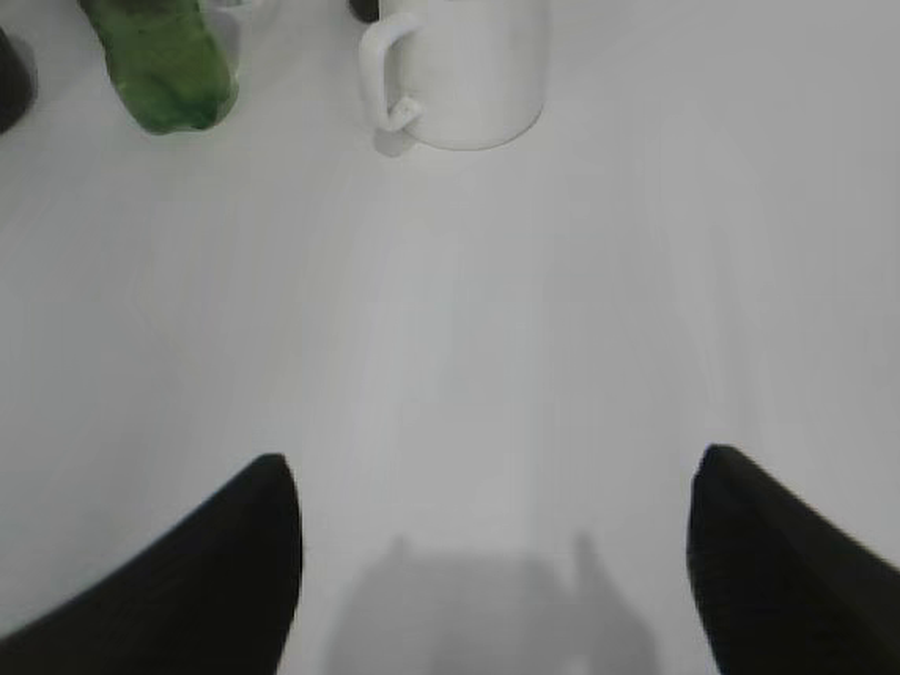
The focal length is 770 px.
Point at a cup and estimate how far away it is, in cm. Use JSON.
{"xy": [466, 62], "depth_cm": 36.0}
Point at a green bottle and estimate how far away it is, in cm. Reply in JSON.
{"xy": [169, 71], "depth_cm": 38.7}
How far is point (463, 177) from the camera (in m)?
0.384
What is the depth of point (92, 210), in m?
0.375
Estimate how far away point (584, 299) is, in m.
0.335
